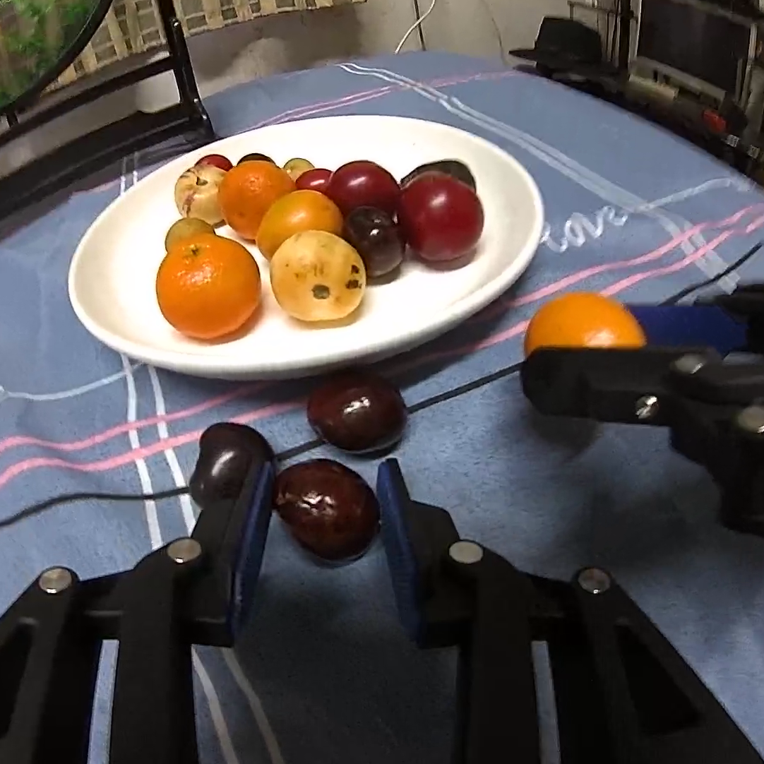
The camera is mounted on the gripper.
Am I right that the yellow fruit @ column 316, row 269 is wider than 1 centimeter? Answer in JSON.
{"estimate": true}
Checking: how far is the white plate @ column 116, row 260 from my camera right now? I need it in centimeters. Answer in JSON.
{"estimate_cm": 22.8}
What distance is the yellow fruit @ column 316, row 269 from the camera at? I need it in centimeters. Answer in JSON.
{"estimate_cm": 16.0}
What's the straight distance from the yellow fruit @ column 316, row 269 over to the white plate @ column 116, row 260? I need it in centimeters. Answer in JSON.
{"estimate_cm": 13.8}
